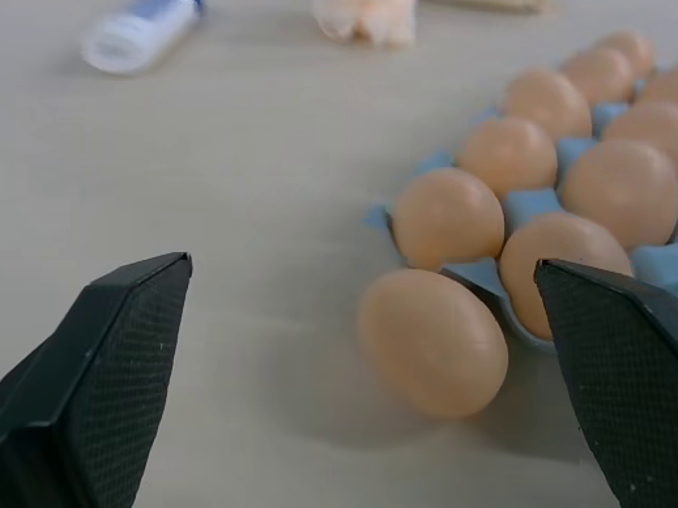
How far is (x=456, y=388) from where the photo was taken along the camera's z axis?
14.6cm

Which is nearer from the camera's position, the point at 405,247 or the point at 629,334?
the point at 629,334

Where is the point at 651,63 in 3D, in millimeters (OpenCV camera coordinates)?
(167, -103, 273)

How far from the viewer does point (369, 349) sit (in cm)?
15.4

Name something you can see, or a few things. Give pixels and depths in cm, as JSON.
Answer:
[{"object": "loose egg", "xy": [430, 340], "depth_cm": 14.7}]

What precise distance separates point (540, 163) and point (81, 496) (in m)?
0.183

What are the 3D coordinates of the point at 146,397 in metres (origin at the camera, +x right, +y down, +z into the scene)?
(-0.029, 0.022, 0.077)

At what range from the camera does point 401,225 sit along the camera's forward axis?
0.183m

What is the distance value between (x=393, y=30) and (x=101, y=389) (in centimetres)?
38.6

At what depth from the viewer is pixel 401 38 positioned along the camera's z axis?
0.394 metres

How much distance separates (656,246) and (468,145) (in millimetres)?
76

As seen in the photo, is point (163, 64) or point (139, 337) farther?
point (163, 64)

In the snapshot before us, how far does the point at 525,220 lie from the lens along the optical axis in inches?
6.79

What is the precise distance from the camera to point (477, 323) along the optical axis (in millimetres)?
151

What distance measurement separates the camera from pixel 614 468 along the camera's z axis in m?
0.077

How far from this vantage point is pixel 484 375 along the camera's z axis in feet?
0.483

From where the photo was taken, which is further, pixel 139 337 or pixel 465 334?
pixel 465 334
